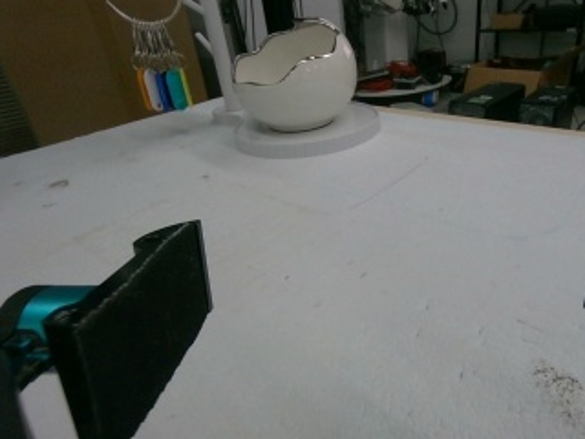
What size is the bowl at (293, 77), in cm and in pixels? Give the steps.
Real size ≈ 12.7 cm
Opposite edges: (245, 110), (351, 49)
Apparent size = sqrt((351 - 245)^2 + (110 - 49)^2) = 122 px
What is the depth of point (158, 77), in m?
0.424
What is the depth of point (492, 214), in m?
0.270
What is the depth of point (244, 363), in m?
0.179
